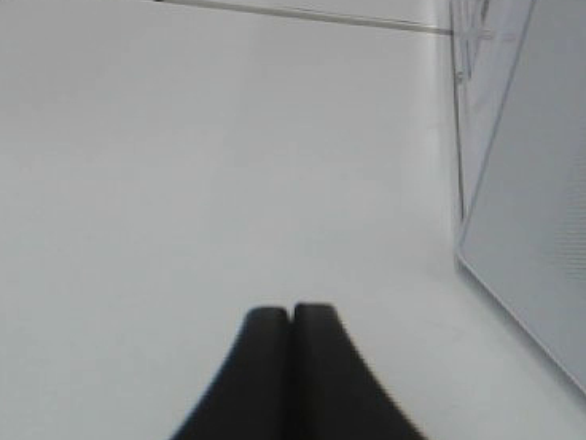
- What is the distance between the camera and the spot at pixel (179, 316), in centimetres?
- The depth is 39.2 cm.
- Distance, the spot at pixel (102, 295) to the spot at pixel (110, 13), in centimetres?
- 26.8 cm or so.
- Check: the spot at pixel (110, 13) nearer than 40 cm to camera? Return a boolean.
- False
